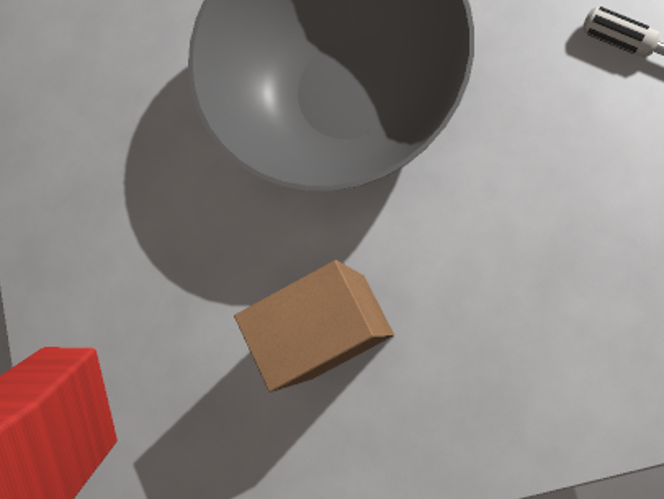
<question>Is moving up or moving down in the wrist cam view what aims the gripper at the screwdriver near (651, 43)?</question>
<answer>up</answer>
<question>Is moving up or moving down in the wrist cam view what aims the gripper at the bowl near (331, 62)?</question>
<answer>up</answer>
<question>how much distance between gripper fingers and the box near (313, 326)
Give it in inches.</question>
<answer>7.4 in</answer>
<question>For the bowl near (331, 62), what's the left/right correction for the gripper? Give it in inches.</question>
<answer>left: 2.0 in</answer>
